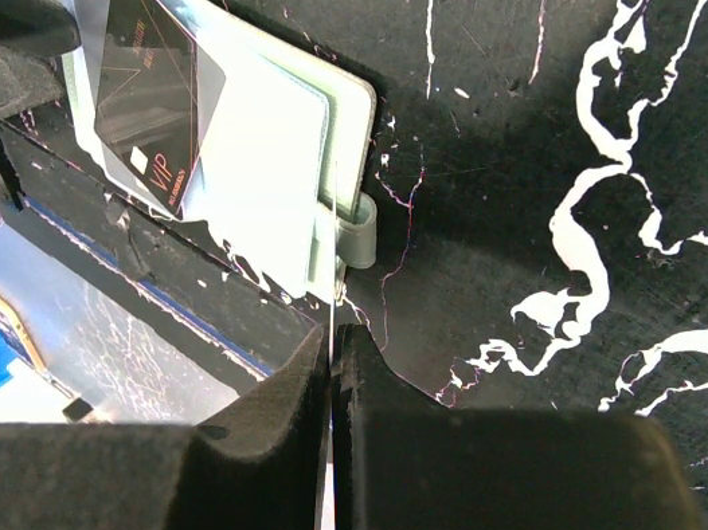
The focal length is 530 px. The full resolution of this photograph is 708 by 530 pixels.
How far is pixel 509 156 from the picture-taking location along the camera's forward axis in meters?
0.14

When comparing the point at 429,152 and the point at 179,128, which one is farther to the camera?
the point at 179,128

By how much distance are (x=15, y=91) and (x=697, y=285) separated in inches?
8.34

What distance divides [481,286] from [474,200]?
0.107 ft

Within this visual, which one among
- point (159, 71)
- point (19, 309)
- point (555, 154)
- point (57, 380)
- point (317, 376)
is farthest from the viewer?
point (57, 380)

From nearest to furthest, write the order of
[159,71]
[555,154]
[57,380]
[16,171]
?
[555,154] → [159,71] → [16,171] → [57,380]

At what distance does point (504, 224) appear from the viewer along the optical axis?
6.15 inches

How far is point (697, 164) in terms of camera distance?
0.381 ft

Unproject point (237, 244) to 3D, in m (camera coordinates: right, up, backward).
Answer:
(-0.049, 0.008, -0.224)

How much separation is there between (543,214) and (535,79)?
1.47 inches

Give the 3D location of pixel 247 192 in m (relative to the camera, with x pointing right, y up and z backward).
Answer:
(-0.039, 0.027, -0.198)

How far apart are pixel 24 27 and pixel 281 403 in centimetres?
20.5

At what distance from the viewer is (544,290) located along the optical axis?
0.16 m

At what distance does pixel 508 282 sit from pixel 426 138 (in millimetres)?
52

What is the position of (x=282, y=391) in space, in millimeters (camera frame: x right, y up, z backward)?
(-13, -23, -95)

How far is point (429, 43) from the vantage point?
0.453 ft

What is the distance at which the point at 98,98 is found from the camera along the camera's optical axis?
223 mm

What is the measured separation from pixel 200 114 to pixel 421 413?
0.18 meters

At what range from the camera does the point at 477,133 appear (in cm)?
14.4

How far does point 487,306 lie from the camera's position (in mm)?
179

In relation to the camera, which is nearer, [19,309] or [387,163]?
[387,163]

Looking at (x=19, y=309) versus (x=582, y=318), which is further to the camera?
(x=19, y=309)

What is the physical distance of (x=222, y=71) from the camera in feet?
0.57
